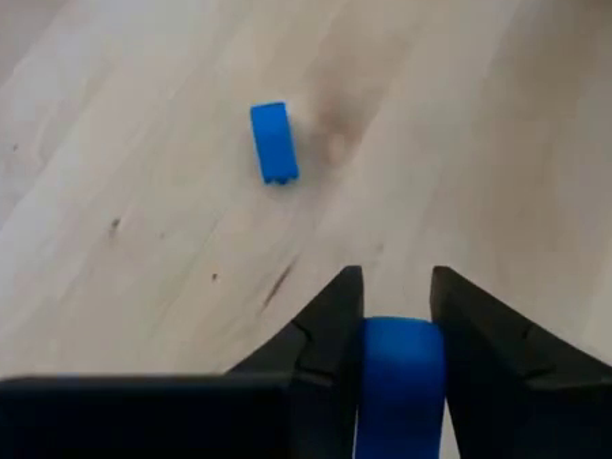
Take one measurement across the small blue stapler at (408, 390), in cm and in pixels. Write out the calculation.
Real size: about 1.5 cm
Edge pixels: (362, 386), (443, 393)
Apparent size = sqrt((443 - 362)^2 + (393 - 386)^2) = 81 px
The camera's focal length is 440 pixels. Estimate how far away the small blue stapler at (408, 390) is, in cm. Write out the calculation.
Distance from the camera = focal length * real size / apparent size = 440 * 1.5 / 81 = 8.1 cm
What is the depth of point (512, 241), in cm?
22.6
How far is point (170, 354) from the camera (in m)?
0.208
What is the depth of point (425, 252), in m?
0.224
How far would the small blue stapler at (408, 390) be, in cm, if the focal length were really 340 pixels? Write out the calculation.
Distance from the camera = focal length * real size / apparent size = 340 * 1.5 / 81 = 6.3 cm
